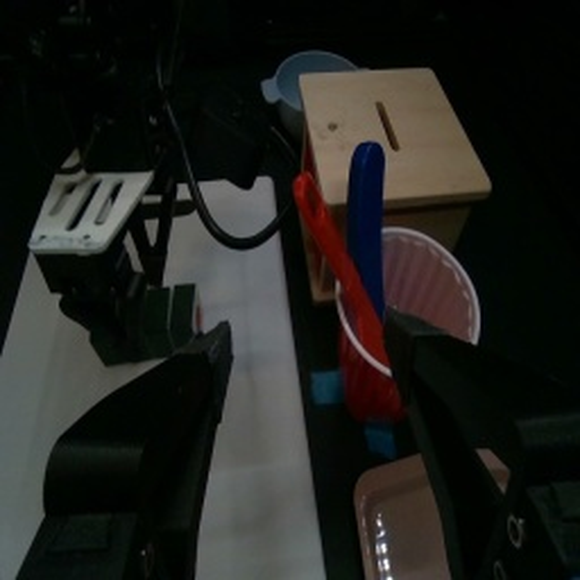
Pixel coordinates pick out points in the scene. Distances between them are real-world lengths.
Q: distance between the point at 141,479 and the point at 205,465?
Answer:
Roughly 4 cm.
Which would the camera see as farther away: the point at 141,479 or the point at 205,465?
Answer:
That would be the point at 205,465.
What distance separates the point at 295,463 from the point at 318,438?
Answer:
Looks like 3 cm.
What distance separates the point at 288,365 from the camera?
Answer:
33 cm, roughly.
